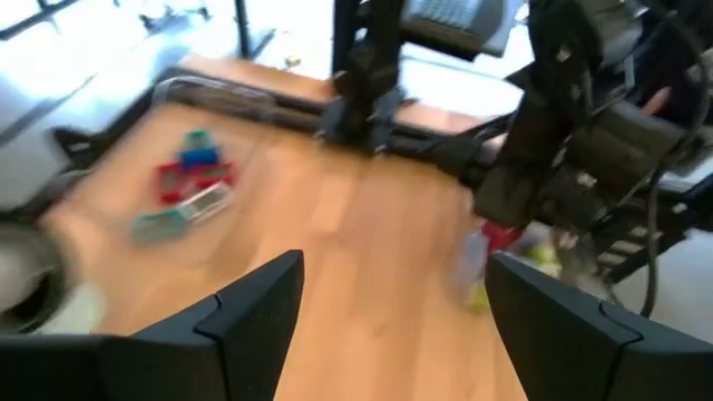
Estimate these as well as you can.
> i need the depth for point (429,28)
The depth is 80 centimeters.
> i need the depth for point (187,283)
The depth is 45 centimeters.
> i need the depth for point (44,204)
The depth is 48 centimeters.
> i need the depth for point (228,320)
The depth is 6 centimeters.
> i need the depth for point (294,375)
The depth is 40 centimeters.
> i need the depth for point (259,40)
The depth is 238 centimeters.
